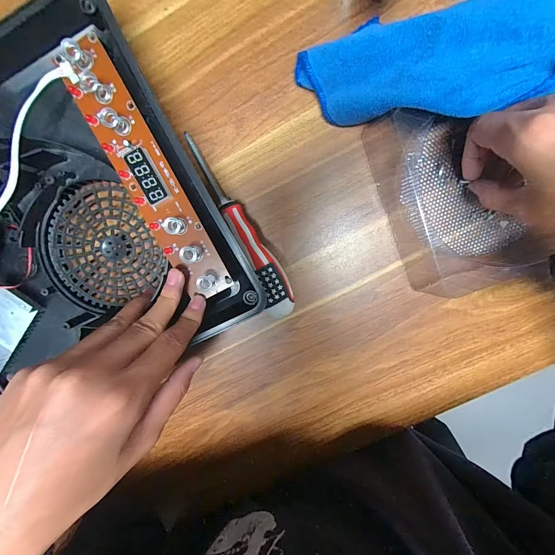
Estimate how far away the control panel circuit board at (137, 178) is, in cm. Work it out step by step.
Opposite edges: (69, 37), (213, 295)
Real size across the line of sight ≈ 22.4 cm
Apparent size = √((213 − 69)² + (295 − 37)²) = 295 px
Focal length ≈ 260 px
Distance = focal length × real size ÷ apparent size = 260 × 22.4 ÷ 295 = 19.7 cm
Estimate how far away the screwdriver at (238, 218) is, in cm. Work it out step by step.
Opposite edges: (189, 133), (274, 317)
Real size across the line of sight ≈ 18.4 cm
Apparent size = √((274 − 189)² + (317 − 133)²) = 203 px
Distance = focal length × real size ÷ apparent size = 260 × 18.4 ÷ 203 = 23.6 cm
